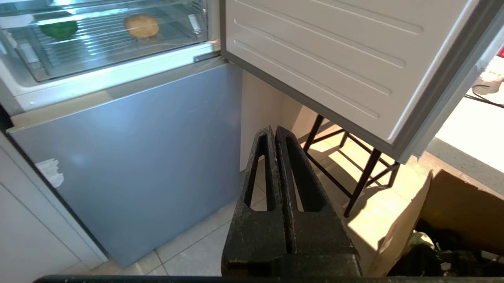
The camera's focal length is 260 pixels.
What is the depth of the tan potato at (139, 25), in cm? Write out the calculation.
Physical size ≈ 8.0 cm
Edge pixels: (125, 25), (158, 25)
Size in pixels = 158 - 125 = 33 px
Distance from the camera = focal length × physical size / size in pixels = 260 × 8.0 / 33 = 63.0 cm
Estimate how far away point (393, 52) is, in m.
0.416
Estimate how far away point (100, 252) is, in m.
1.020
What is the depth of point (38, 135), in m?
0.564
